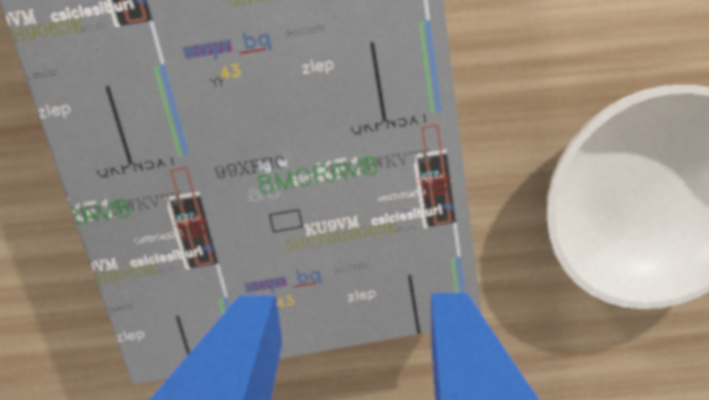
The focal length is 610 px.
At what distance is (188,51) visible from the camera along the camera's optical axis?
0.192 m

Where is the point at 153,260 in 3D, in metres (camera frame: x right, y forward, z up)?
(-0.070, 0.219, -0.021)

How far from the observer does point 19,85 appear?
23.0 centimetres

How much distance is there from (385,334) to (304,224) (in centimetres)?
5.4

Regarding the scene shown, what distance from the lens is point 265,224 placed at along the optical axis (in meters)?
0.215

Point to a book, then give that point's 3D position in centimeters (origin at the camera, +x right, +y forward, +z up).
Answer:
(230, 44), at (-3.9, 19.2, 4.9)

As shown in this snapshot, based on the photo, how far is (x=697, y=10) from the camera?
0.224 m

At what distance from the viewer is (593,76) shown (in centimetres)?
23.3

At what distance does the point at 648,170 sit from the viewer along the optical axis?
24.4cm

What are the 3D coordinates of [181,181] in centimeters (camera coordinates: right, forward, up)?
(-5.8, 20.9, 0.7)

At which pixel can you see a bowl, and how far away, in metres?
[664,196], 0.249 metres

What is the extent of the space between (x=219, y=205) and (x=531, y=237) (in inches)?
5.17

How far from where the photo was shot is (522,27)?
22.5 centimetres

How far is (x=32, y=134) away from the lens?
23.7 centimetres
